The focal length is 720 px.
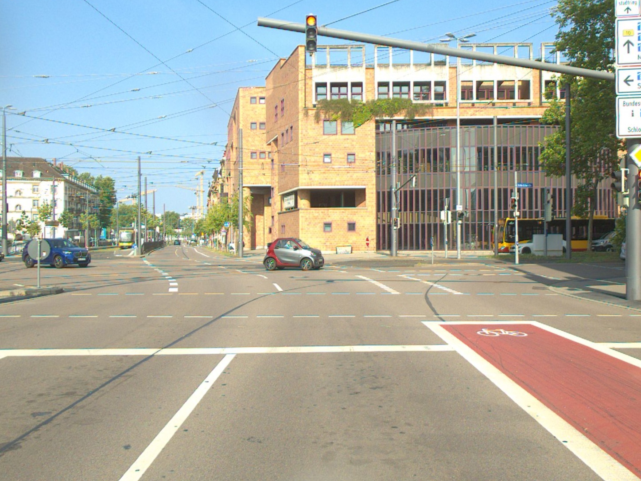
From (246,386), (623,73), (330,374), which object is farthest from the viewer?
(623,73)

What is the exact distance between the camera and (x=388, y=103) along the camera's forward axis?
71747 mm

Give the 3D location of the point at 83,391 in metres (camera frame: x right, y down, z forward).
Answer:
(-2.32, 1.41, 7.11)

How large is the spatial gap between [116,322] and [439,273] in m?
18.9

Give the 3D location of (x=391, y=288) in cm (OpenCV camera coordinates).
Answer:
(221, 141, 2203)

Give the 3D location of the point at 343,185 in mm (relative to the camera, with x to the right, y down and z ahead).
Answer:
(2333, -5357, 72247)

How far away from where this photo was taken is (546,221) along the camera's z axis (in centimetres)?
4814

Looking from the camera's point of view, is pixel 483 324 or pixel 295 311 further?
pixel 295 311

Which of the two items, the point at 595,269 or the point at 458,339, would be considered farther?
the point at 595,269

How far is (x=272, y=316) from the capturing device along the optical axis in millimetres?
13863

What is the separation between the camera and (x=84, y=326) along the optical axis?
12.0 meters

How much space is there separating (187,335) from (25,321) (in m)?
3.45

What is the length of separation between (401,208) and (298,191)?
10.9 m

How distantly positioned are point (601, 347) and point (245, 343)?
5058 mm

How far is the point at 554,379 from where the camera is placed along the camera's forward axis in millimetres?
7622

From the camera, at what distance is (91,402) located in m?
6.66

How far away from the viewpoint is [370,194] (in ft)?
236

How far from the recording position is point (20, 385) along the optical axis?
730cm

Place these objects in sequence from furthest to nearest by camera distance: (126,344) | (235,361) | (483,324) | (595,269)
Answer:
(595,269) > (483,324) > (126,344) > (235,361)

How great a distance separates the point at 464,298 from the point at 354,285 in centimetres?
537

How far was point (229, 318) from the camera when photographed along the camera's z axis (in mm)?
13378

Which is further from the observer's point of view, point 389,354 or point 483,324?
point 483,324

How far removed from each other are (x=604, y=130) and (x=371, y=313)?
26.2 m
